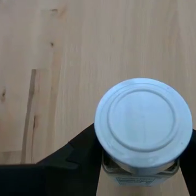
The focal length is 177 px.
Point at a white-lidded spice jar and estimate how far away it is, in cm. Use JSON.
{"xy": [145, 122], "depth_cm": 8.0}
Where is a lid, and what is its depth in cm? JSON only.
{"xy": [138, 170], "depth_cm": 7.5}
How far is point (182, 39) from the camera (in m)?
0.223
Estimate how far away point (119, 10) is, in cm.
23.6
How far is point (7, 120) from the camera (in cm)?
33.7
